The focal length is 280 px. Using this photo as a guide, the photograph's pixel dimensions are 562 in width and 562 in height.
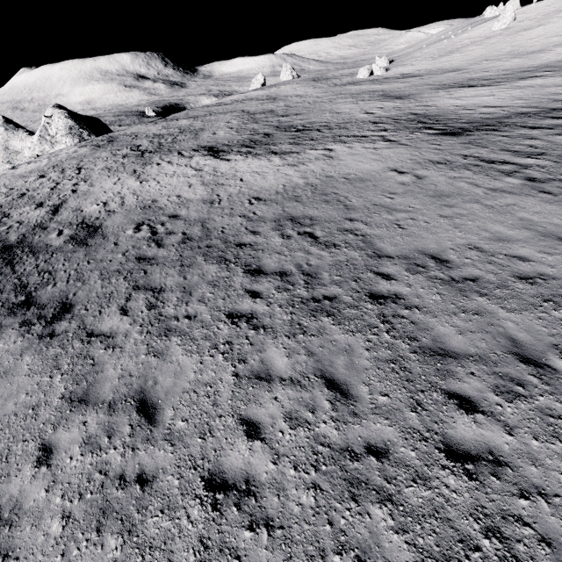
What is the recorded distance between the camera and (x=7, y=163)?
41.7 meters

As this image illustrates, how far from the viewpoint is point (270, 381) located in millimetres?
6254

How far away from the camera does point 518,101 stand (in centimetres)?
2694

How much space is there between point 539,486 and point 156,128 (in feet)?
169

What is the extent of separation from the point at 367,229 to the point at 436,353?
6.03m

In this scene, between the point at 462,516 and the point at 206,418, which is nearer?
the point at 462,516

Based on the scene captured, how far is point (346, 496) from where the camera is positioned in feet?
14.6

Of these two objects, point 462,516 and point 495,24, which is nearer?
point 462,516

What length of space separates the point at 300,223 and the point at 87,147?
123 feet

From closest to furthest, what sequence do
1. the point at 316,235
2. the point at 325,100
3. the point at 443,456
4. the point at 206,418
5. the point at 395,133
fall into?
the point at 443,456
the point at 206,418
the point at 316,235
the point at 395,133
the point at 325,100

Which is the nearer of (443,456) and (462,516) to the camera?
(462,516)

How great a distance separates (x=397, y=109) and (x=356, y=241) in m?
29.7

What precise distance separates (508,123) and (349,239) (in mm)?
20968

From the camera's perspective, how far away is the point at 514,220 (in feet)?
33.9

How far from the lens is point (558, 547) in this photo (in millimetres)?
3750

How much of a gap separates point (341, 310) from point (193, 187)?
14.4m

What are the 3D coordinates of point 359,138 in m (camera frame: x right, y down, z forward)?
(6.52, -11.85, 23.33)

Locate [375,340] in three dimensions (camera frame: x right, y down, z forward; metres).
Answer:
(2.29, 1.44, 6.80)

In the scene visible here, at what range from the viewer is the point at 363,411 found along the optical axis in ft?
18.0

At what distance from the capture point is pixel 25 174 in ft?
91.0

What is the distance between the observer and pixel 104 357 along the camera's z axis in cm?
741

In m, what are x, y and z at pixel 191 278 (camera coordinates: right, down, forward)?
(-3.12, -0.08, 9.85)

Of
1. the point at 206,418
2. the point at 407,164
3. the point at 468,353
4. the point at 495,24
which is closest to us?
the point at 206,418
